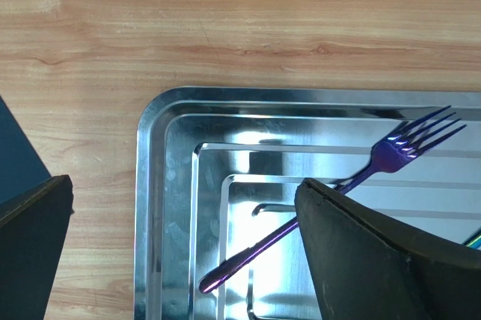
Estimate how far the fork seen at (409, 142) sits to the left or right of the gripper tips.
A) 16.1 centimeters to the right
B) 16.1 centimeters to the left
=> A
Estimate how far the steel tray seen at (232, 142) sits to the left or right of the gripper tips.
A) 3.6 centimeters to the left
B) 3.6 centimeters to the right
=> B
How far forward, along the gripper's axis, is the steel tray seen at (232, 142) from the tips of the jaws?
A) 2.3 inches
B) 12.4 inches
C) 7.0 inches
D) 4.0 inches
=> D
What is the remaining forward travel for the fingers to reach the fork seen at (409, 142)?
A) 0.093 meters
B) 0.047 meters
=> A
